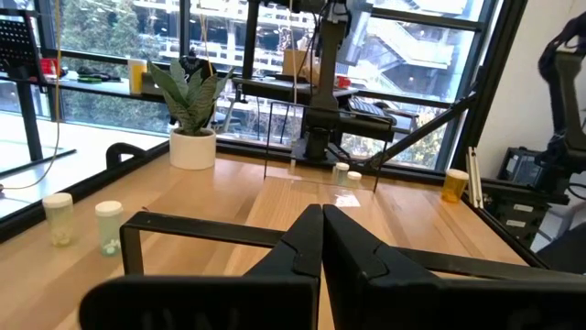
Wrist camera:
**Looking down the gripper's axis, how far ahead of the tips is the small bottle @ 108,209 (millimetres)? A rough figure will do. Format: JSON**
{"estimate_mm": 202}

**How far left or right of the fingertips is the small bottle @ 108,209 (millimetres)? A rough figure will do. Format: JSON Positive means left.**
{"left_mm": 225}

